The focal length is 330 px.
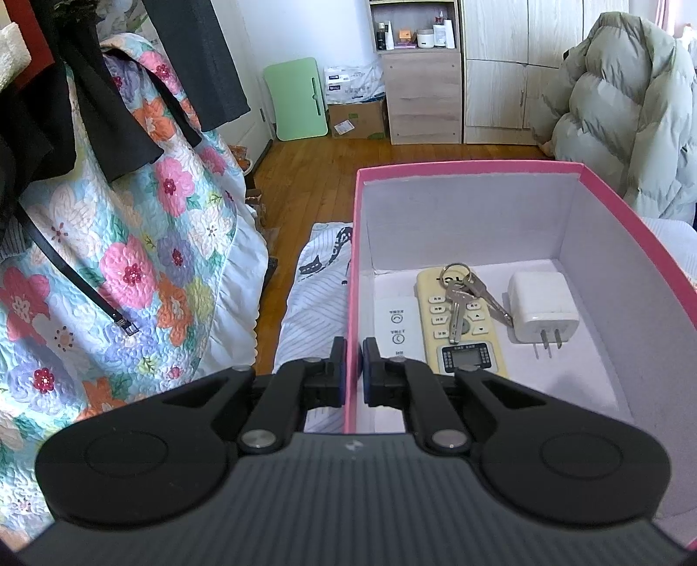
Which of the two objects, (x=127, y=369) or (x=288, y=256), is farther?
(x=288, y=256)

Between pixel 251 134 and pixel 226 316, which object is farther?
pixel 251 134

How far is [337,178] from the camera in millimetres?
1742

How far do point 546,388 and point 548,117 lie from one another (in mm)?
1262

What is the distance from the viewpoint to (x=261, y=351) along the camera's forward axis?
104.2cm

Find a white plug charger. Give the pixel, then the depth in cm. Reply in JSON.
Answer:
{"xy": [543, 307], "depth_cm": 21.7}

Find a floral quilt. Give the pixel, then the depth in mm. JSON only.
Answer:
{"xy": [131, 261], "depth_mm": 561}

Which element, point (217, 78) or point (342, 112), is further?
point (342, 112)

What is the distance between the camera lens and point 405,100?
67.47 inches

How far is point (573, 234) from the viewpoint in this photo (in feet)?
0.829

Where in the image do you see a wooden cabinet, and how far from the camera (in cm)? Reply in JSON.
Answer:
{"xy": [423, 96], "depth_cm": 167.7}

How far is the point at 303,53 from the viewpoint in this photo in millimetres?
1803

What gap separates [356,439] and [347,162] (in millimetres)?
1922

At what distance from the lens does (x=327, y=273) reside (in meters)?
0.313

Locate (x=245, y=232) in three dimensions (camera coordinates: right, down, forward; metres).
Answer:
(-0.345, -0.122, 1.022)

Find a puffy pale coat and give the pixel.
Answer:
[623, 109]

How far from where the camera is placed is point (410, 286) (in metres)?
0.292

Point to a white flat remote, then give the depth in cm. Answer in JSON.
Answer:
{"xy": [397, 325], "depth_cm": 25.7}

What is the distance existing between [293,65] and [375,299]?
216.3cm

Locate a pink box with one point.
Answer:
(358,243)

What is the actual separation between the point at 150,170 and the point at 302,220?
857 mm

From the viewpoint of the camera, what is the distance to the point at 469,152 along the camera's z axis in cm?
177.6

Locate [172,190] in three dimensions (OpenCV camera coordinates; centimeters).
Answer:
(-50.4, -22.4, 80.2)
